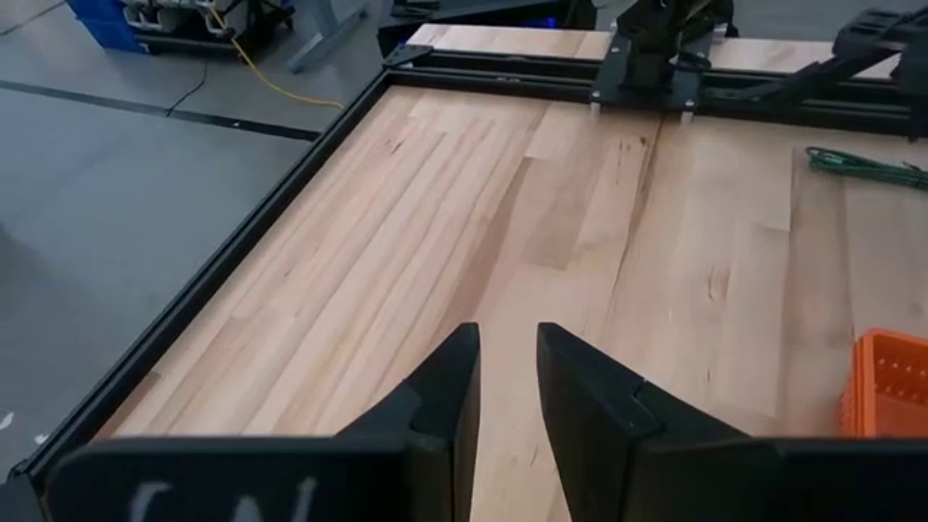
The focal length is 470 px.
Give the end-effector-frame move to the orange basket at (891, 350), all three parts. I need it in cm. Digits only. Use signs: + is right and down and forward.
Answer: +26.1, +9.7, +16.6
